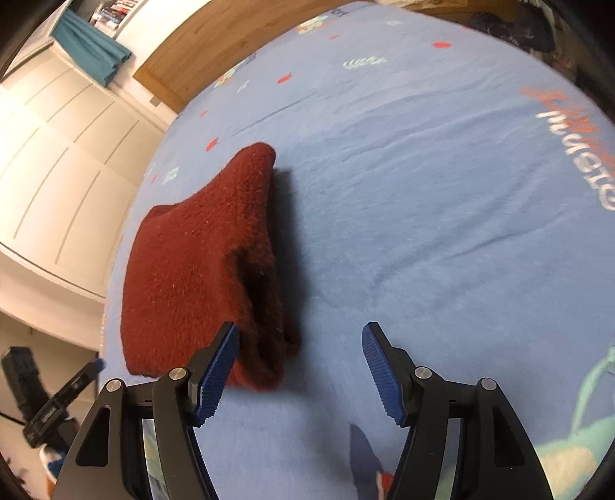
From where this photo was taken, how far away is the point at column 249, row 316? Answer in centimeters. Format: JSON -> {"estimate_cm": 14.6}
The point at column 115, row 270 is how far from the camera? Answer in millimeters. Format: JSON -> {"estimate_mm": 588}
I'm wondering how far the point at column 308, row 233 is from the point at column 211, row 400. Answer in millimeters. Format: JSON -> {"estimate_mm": 174}
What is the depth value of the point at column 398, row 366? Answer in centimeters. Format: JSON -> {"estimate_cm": 7.9}
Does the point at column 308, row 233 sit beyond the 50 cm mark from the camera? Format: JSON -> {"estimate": false}
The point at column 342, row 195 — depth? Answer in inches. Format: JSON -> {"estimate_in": 8.6}
